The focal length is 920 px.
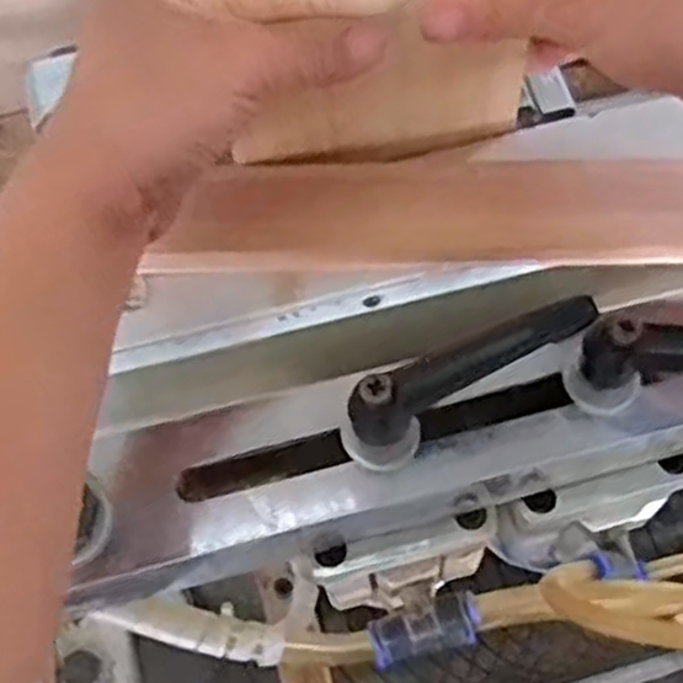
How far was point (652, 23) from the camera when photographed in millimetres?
301

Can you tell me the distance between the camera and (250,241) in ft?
1.246

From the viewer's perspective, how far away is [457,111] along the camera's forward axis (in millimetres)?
389

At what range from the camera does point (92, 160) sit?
278 mm

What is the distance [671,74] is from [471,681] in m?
0.320

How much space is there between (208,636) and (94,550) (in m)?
0.086

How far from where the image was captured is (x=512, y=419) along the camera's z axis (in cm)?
35.6

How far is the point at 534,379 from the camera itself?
0.354m

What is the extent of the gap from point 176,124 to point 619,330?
161 millimetres

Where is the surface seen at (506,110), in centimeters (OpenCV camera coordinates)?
(7.0, -9.6, 39.2)

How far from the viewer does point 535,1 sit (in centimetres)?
31.4

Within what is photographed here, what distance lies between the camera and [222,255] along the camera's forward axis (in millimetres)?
379

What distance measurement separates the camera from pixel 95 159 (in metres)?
0.278

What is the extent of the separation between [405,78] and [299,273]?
8.5cm

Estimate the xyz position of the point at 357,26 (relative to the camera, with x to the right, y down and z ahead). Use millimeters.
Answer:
(6, -108, 331)

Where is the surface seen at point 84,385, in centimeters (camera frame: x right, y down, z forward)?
(-7.5, 1.4, 27.6)
